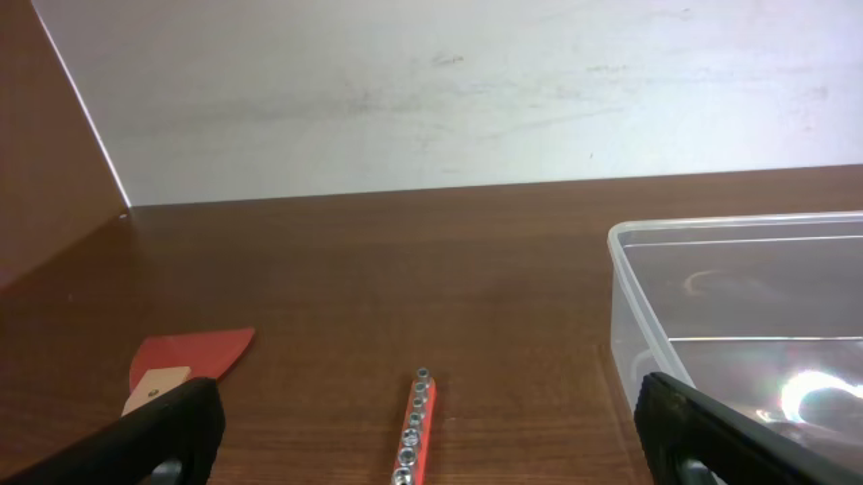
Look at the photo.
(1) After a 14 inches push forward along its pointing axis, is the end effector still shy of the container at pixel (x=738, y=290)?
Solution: No
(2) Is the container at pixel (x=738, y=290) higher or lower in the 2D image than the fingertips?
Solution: Higher
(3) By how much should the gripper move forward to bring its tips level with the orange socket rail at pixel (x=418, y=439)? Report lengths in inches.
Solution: Approximately 4.3 inches
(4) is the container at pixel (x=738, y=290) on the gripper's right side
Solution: Yes
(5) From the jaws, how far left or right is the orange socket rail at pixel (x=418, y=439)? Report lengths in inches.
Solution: 0.3 inches to the left
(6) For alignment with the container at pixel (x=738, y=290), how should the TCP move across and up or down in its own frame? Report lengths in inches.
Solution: 8.6 inches to the right / 3.7 inches down
